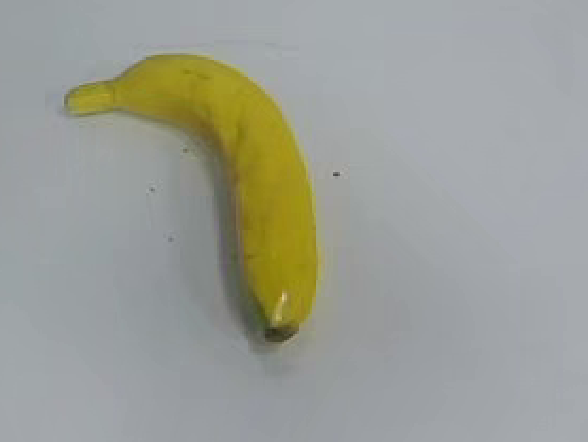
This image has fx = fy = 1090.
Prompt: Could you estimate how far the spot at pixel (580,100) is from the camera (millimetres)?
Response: The spot at pixel (580,100) sits about 552 mm away.

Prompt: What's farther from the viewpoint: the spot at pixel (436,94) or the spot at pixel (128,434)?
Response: The farther one is the spot at pixel (436,94).

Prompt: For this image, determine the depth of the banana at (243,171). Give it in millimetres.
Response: Somewhere near 464 mm.

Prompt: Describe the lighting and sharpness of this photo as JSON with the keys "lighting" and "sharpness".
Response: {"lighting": "dim and diffuse, with soft shadows", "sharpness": "slightly soft, low resolution"}

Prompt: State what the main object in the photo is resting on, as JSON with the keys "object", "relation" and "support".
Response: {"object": "banana", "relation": "on", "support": "plain pale grey surface"}

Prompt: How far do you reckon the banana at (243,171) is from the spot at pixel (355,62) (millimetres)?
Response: About 140 mm, straight-line.

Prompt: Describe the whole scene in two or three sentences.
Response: A single yellow banana lies on a plain pale grey surface, curving from the upper left down towards the lower middle of the photo. A few small dark specks are scattered on the surface around it. Nothing else of note is in view.

